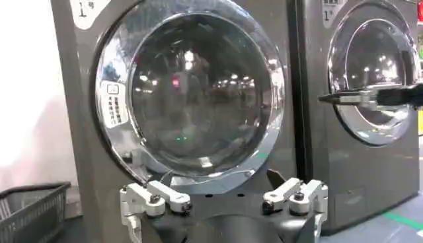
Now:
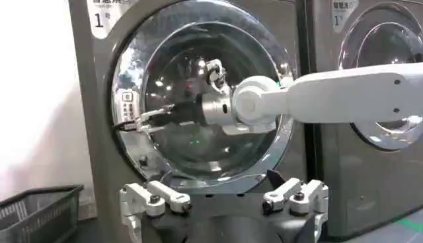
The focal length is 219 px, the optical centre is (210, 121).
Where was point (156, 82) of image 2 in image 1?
[141, 77]
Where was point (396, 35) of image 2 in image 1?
[383, 32]
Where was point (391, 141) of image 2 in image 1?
[378, 136]
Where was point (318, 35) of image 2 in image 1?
[308, 30]
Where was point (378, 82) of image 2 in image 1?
moved
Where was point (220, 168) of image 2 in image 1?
[211, 164]
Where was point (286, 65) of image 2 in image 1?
[276, 60]
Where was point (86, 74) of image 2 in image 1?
[69, 66]
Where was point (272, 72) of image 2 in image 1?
[262, 68]
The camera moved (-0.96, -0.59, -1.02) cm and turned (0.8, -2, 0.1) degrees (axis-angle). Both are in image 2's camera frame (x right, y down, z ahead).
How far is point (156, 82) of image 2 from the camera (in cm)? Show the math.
Same point in image 1: (141, 77)
Lens distortion: small
With the camera's turn undone = (141, 77) rotated by (-0.8, 2, -0.1) degrees = (149, 81)
Shift in x = 149 - 156 = -7 px, too small to triangulate
Depth ≈ 58.4 cm
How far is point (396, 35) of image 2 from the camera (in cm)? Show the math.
Same point in image 1: (383, 32)
Lens distortion: small
With the camera's turn undone = (383, 32) rotated by (-0.8, 2, -0.1) degrees = (395, 33)
Shift in y = 33 - 35 = -2 px, too small to triangulate
Depth ≈ 87.9 cm
